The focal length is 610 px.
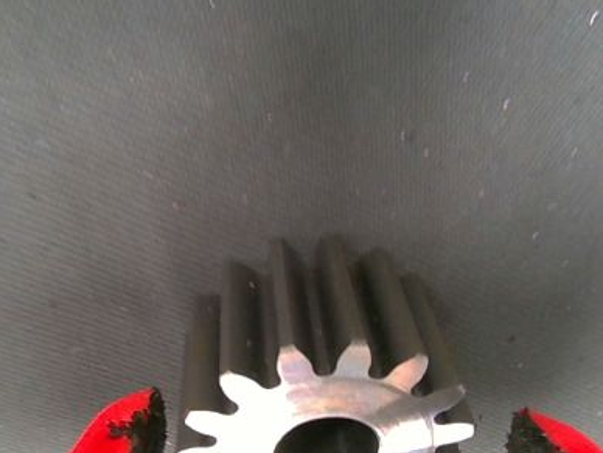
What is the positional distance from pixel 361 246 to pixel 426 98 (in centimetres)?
2.5

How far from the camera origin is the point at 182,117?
81 millimetres

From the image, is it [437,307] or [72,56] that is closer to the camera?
[72,56]

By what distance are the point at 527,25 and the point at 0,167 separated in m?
0.07

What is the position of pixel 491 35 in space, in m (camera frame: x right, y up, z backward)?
(0.024, 0.024, -0.080)

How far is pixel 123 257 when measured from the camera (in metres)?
0.09

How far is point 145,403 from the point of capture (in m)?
0.09

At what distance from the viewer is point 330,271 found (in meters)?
0.09

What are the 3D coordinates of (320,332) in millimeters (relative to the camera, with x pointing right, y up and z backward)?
(3, -15, -85)

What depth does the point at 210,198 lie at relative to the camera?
0.09m

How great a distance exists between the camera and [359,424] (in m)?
0.09

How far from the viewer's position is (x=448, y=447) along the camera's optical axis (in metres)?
0.09

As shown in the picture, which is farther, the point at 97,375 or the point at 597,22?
the point at 97,375

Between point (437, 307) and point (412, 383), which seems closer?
point (412, 383)

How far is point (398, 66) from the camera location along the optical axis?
0.265 ft

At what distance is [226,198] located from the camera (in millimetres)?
88

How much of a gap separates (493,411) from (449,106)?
6.6 centimetres

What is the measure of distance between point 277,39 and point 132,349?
56mm

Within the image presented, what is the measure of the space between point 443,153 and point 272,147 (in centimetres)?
2.4

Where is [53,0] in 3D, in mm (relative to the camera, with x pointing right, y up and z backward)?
(-29, 27, -72)

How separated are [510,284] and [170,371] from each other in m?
0.06
